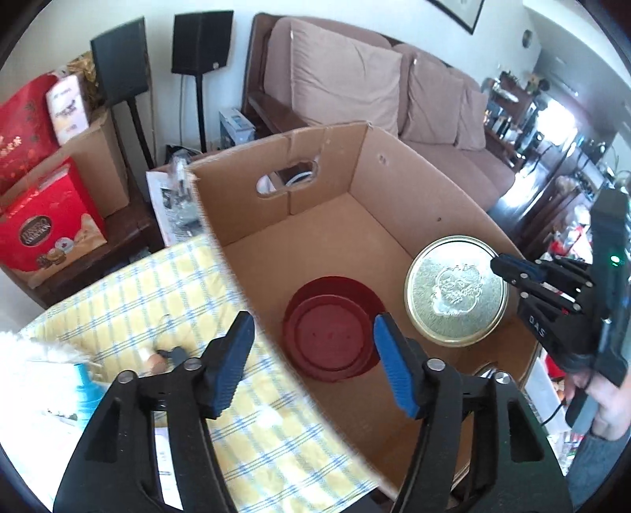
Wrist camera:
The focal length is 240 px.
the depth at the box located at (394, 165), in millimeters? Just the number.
303
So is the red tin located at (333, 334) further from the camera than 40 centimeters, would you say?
Nope
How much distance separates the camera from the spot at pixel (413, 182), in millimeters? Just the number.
291
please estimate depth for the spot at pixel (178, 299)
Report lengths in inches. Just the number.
10.5
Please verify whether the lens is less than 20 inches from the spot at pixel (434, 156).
Nope
